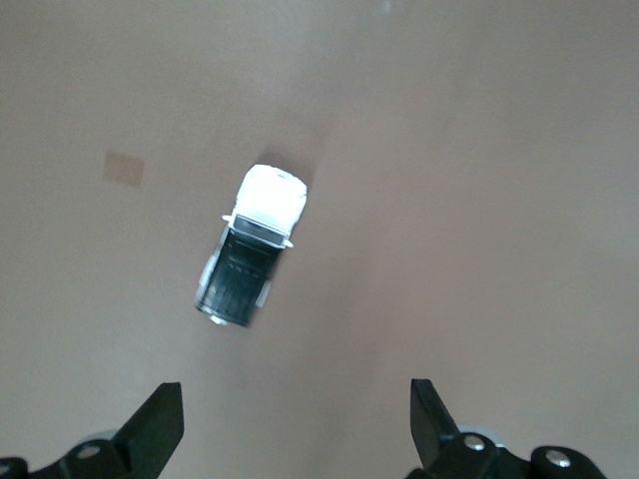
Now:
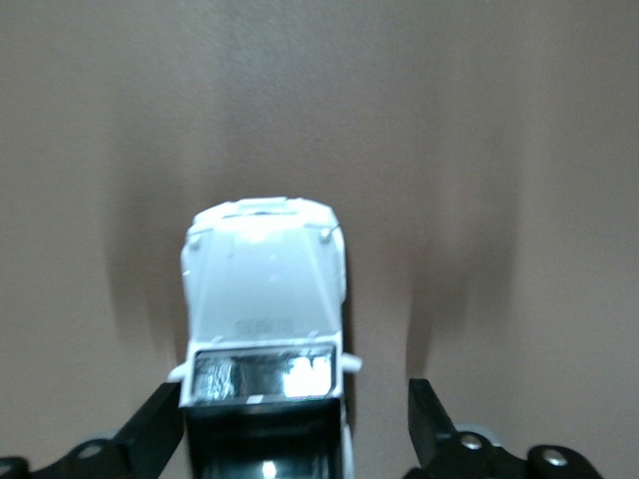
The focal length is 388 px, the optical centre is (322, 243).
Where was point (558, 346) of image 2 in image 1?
[321, 445]
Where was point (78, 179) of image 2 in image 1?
[165, 333]
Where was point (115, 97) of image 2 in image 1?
[193, 312]
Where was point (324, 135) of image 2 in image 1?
[264, 349]
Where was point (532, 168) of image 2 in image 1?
[333, 383]
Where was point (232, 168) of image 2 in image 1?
[226, 349]
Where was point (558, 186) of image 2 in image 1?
[340, 392]
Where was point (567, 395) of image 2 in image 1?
[318, 463]
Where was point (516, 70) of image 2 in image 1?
[338, 351]
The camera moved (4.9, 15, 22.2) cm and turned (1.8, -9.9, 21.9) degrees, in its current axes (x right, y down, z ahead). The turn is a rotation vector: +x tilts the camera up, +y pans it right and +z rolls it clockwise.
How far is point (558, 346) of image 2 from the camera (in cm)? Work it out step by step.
Match in image 1: (321, 445)
Lens distortion: small
Without the rotation = (321, 445) rotated by (-1.8, 9.9, -21.9) degrees = (470, 439)
Disparity in y = 439 - 346 = 93 px
Pixels from centre = 439 - 243 = 196 px
Depth = (focal length · move down - pixels from centre · move ahead) / disparity = (388 · 15 - 196 · 22.2) / 93 = (5820 - 4351.2) / 93 = 1468.8 / 93 = 15.8 cm
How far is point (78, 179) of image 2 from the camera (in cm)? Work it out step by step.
Match in image 1: (165, 333)
Lens distortion: small
Without the rotation = (165, 333) rotated by (-1.8, 9.9, -21.9) degrees = (281, 379)
Disparity in x = 281 - 78 = 203 px
Pixels from centre = 281 - 322 = -41 px
Depth = (focal length · move right - pixels from centre · move ahead) / disparity = (388 · 4.9 - (-41) · 22.2) / 203 = (1901.2 - (-910.2)) / 203 = 2811.4 / 203 = 13.8 cm
